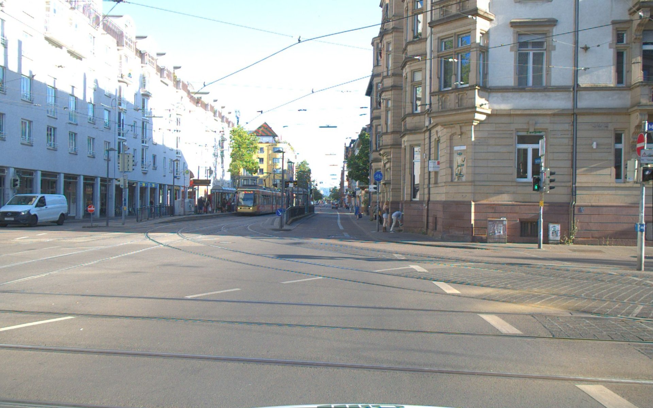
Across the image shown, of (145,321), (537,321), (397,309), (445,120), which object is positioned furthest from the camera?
(445,120)

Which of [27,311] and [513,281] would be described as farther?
[513,281]

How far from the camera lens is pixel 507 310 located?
8.30 meters

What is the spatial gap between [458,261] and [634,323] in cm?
750

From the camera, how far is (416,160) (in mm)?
30986

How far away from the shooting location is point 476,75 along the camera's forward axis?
23359 mm

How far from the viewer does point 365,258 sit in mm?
15537

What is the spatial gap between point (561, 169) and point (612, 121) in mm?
2776

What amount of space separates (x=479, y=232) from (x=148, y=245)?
13786 millimetres

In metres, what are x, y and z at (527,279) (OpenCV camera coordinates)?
(4.11, 1.57, 11.54)

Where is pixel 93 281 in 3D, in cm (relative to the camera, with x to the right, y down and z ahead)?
(-440, 141, 1012)

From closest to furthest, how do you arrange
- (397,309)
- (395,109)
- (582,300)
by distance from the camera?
(397,309) → (582,300) → (395,109)

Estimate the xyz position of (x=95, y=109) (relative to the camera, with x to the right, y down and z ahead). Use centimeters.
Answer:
(-2043, -753, 4737)

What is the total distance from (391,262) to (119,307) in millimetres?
8035

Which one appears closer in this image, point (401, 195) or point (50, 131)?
point (401, 195)

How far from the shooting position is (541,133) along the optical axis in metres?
23.8

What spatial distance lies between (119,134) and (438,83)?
37.6 meters

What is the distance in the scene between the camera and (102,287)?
953 cm

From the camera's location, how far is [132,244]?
1849 centimetres

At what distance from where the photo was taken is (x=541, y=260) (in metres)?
16.1

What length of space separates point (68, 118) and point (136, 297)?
38.5 meters

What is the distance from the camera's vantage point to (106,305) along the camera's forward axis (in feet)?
26.4

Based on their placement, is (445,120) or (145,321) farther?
(445,120)
